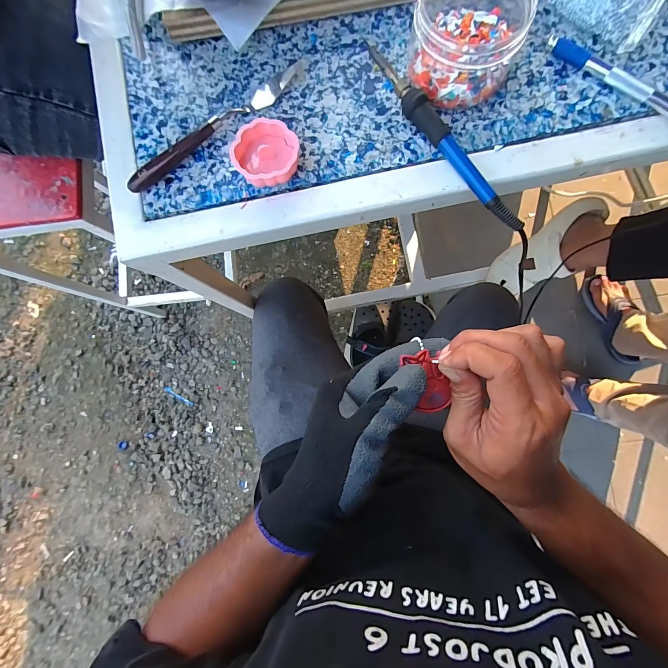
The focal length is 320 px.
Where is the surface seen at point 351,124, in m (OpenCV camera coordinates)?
(0.016, -0.194, 0.300)

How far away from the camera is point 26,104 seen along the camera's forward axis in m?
0.347

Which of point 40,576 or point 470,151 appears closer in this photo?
point 470,151

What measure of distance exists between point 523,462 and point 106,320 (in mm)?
1299

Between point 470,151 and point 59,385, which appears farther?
point 59,385

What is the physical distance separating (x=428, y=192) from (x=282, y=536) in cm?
30.9

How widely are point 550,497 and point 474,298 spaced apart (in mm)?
443

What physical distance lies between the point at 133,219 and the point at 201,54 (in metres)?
0.174

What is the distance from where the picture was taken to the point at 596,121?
0.286 meters

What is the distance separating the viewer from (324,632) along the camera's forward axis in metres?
0.207

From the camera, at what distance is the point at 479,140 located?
29.1 cm

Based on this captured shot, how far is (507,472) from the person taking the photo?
0.208 meters

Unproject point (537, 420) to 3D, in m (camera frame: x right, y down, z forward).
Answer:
(0.120, 0.051, 0.191)

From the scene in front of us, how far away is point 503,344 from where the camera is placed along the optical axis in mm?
206

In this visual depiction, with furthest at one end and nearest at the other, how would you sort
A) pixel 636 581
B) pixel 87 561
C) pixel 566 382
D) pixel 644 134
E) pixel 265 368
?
pixel 87 561 > pixel 566 382 > pixel 265 368 > pixel 644 134 > pixel 636 581

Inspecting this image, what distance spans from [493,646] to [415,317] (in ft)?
2.703

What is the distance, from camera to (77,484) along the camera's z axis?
1.084 metres

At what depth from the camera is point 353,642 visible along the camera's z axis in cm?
19.8

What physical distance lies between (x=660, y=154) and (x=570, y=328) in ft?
2.736

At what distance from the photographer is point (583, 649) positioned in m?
0.180

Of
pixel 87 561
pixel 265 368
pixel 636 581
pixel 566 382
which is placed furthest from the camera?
pixel 87 561

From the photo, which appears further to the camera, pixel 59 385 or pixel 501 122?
pixel 59 385

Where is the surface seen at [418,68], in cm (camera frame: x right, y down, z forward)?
(7.6, -23.8, 29.1)
